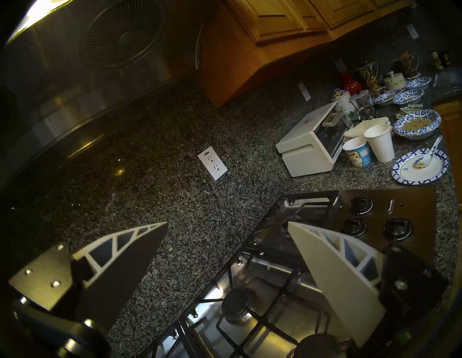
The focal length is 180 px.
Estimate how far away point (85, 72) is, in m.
0.322
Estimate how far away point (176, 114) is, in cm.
59.8
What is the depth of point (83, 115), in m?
0.405
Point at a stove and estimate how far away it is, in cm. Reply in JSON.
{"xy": [263, 306], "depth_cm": 36.3}
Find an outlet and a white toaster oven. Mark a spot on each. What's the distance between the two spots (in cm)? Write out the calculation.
Outlet: pixel (209, 158), depth: about 64.2 cm
White toaster oven: pixel (310, 149), depth: about 68.9 cm
Difference across the image: about 40.2 cm
Depth difference = 68.9 - 64.2 = 4.7 cm
Distance = sqrt(difference across the image^2 + depth difference^2) = sqrt(40.2^2 + 4.7^2) = 40.5 cm
